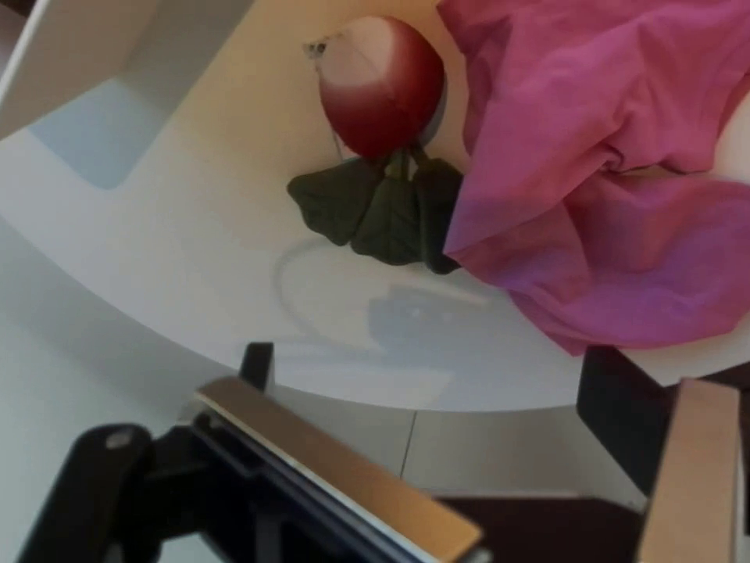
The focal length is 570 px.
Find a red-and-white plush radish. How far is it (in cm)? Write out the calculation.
Position in the image: (376, 86)
Opposite edges: (321, 106), (441, 60)
Size in pixels = √((441 - 321)² + (106 - 60)²) = 129 px
True size ≈ 8.4 cm
Depth = focal length · true size / size in pixels = 570 · 8.4 / 129 = 37.1 cm
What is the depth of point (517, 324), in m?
0.456
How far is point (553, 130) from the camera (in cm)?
33.2
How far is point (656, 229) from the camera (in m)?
0.365
